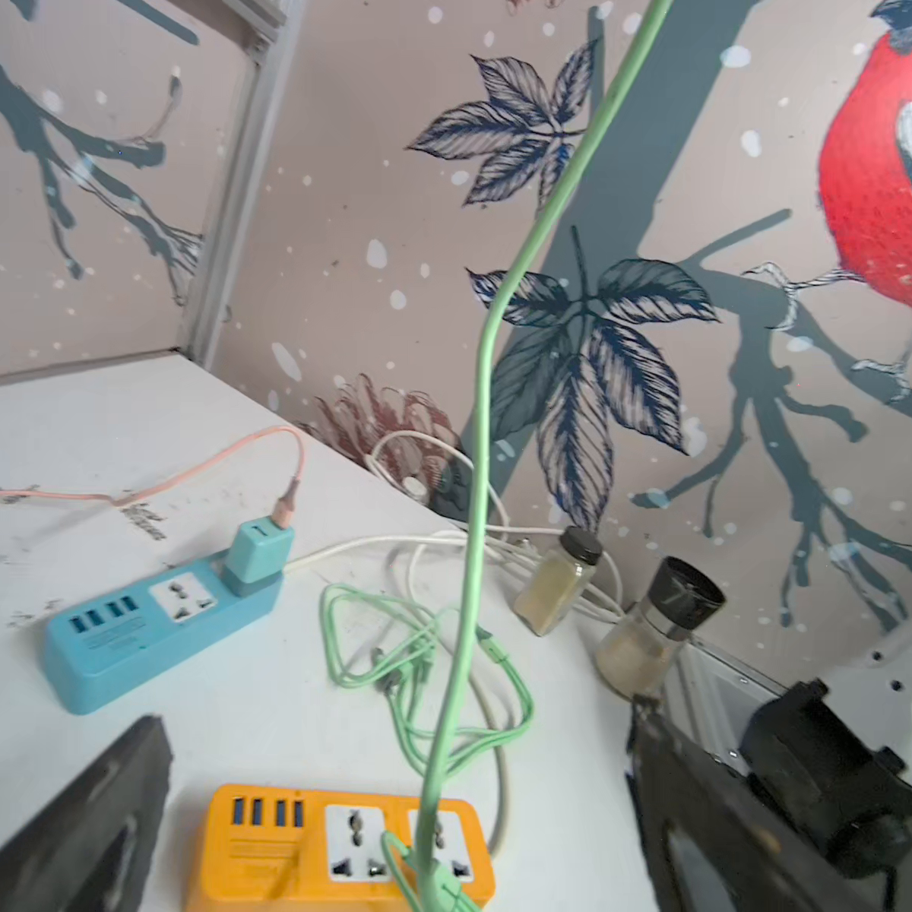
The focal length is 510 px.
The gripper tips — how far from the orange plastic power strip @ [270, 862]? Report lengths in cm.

Roughly 21.2 cm

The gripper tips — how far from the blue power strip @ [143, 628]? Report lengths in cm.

Roughly 27.9 cm

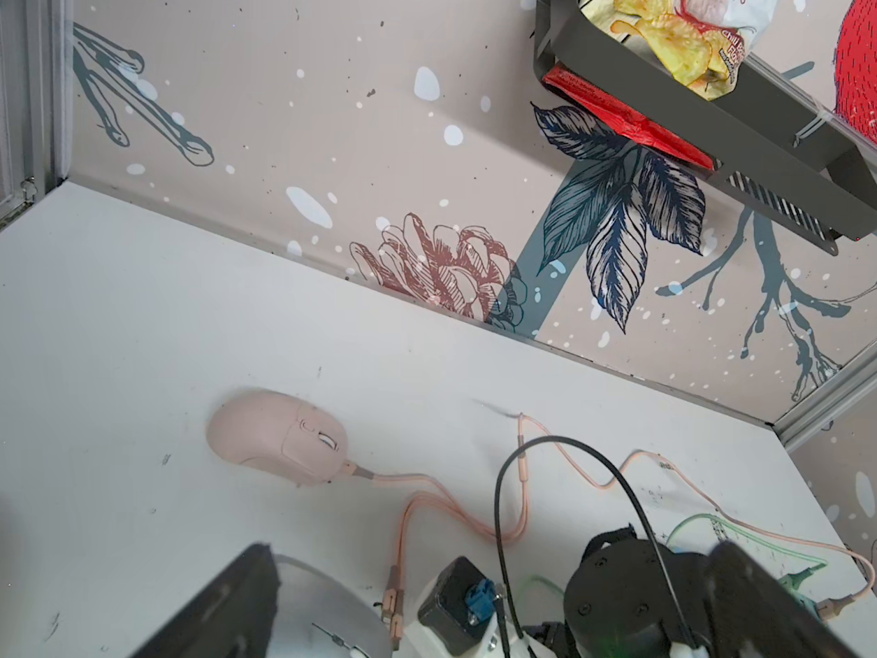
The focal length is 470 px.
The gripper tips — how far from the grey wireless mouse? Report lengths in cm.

Roughly 30.7 cm

